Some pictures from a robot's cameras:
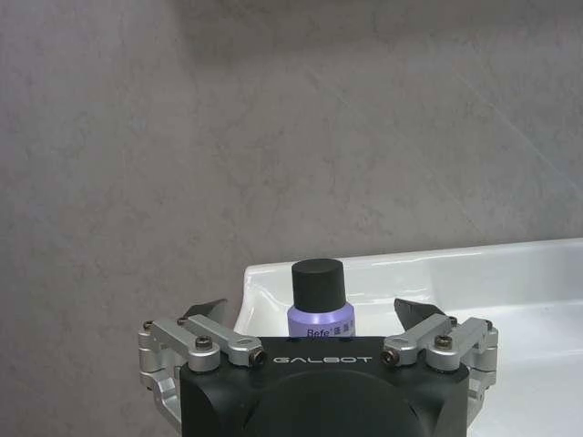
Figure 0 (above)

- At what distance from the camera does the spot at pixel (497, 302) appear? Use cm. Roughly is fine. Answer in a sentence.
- From where the picture was taken, the spot at pixel (497, 302) is about 41 cm away.
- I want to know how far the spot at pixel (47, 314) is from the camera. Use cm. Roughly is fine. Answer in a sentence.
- From the viewpoint of this photo, the spot at pixel (47, 314) is 49 cm away.
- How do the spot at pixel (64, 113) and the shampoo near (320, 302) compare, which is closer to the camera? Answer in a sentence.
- Of the spot at pixel (64, 113) and the shampoo near (320, 302), the shallower in depth is the shampoo near (320, 302).
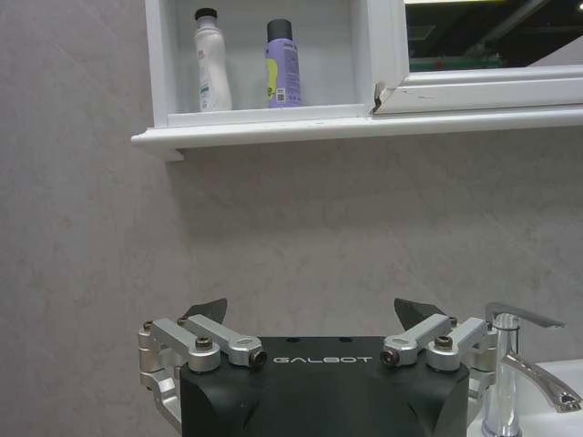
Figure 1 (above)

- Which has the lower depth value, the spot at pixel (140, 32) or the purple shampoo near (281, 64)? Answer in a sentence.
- Of the purple shampoo near (281, 64) and the spot at pixel (140, 32), the one nearer the lens is the purple shampoo near (281, 64).
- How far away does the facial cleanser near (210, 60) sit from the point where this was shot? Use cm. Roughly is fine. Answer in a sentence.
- In camera coordinates, the facial cleanser near (210, 60) has a depth of 48 cm.
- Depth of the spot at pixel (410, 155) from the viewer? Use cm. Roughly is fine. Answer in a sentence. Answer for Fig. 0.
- From where the picture was taken, the spot at pixel (410, 155) is about 42 cm away.
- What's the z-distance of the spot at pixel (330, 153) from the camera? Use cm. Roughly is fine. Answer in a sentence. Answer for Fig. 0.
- The depth of the spot at pixel (330, 153) is 43 cm.
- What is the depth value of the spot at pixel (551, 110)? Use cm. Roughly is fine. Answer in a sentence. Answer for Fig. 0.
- The spot at pixel (551, 110) is at a depth of 41 cm.
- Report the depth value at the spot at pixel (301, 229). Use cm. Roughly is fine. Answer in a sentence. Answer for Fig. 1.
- As far as I can tell, the spot at pixel (301, 229) is 56 cm from the camera.
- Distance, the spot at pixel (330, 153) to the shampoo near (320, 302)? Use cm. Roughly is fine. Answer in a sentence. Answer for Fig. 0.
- distance from the spot at pixel (330, 153) to the shampoo near (320, 302) is roughly 24 cm
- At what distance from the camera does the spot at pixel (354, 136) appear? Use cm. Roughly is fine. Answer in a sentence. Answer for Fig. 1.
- From the lens, the spot at pixel (354, 136) is about 46 cm away.
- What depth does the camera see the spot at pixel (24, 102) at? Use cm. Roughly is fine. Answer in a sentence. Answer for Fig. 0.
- Looking through the camera, the spot at pixel (24, 102) is about 44 cm away.
